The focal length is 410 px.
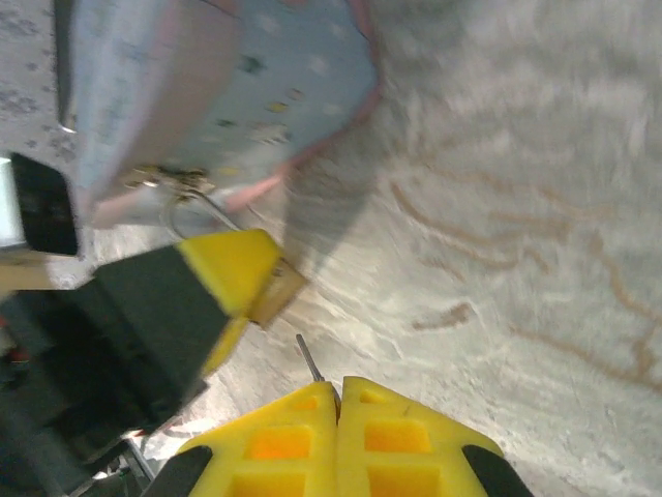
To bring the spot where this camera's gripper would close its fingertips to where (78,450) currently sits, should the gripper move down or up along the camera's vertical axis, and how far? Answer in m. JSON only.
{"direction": "down", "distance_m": 0.028}

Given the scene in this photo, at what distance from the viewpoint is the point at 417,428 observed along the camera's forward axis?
0.231 feet

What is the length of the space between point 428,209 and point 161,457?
35.5 cm

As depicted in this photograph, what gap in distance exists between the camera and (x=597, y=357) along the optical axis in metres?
0.095

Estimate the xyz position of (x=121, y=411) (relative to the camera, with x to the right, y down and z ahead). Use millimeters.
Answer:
(-77, 60, 147)

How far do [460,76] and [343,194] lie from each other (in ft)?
0.206

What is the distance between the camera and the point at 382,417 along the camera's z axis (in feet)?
0.239

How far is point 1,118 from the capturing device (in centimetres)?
58.6

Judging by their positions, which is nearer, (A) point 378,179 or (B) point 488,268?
(B) point 488,268

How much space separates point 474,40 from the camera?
11.9 centimetres

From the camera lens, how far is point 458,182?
4.87 inches

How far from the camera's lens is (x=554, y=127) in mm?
102

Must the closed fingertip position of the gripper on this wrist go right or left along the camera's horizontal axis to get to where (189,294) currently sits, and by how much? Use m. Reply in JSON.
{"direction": "left", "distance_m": 0.054}

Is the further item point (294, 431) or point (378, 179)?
point (378, 179)

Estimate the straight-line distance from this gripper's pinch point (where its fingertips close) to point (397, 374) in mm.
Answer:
55

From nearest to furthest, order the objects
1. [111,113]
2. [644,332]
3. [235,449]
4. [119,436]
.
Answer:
[235,449] → [644,332] → [119,436] → [111,113]

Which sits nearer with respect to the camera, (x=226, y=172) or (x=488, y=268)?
(x=488, y=268)

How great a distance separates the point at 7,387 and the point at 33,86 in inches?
26.24

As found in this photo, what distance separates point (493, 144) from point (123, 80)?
5.09 inches

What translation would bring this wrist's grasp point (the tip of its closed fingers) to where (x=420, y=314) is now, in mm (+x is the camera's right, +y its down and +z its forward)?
(28, -14, 42)

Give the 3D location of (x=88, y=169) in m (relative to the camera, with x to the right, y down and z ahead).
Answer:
(-0.126, -0.041, 0.207)

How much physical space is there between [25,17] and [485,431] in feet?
2.652

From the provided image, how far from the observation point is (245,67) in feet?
0.396

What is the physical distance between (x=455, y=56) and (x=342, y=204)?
68 millimetres

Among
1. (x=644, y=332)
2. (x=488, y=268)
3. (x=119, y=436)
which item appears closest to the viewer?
(x=644, y=332)

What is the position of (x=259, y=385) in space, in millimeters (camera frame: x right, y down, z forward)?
(-40, 75, 221)

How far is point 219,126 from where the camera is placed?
14.2 centimetres
